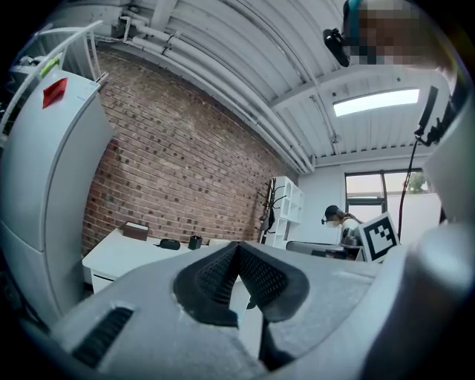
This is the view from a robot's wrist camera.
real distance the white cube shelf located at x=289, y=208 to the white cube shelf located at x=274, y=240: 60 cm
